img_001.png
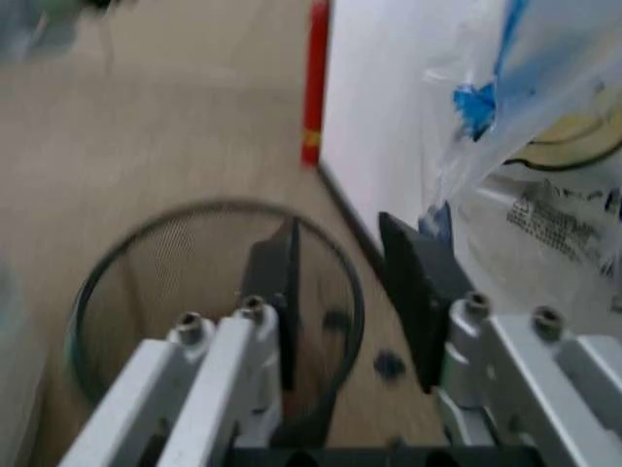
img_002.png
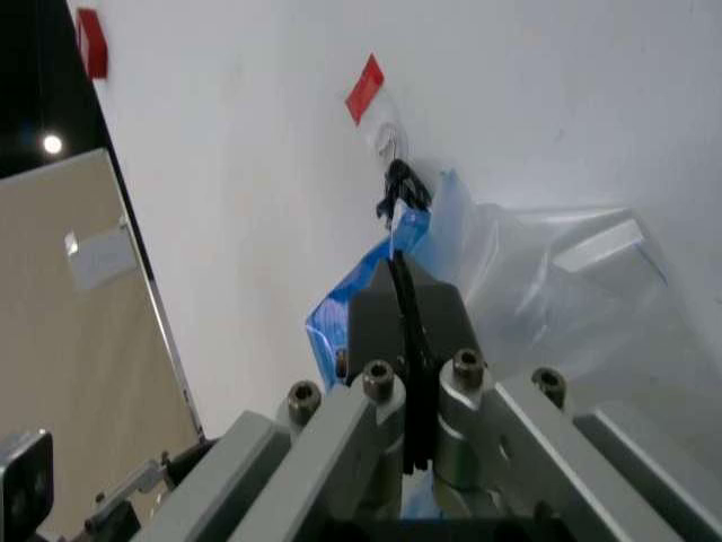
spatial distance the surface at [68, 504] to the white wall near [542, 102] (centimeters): 220.5
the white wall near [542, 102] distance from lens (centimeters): 25.7
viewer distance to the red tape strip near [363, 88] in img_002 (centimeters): 36.6
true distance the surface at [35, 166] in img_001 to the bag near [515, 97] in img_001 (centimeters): 129.6
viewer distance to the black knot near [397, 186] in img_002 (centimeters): 33.1
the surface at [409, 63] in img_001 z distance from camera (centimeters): 59.9
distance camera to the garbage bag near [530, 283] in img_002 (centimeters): 25.9
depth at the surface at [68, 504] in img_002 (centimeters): 165.6
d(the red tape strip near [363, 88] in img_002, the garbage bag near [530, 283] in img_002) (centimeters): 21.4
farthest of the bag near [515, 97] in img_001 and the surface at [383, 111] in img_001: surface at [383, 111] in img_001
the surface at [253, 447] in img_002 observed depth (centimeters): 7.1
